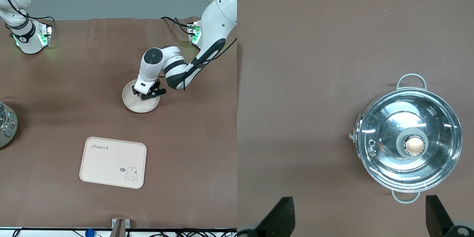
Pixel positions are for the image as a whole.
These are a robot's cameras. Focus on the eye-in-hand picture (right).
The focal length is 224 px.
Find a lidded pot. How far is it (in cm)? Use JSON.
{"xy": [409, 145], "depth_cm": 46.6}
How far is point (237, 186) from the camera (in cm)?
63.7
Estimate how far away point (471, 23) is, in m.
0.626
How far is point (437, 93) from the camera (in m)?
0.636
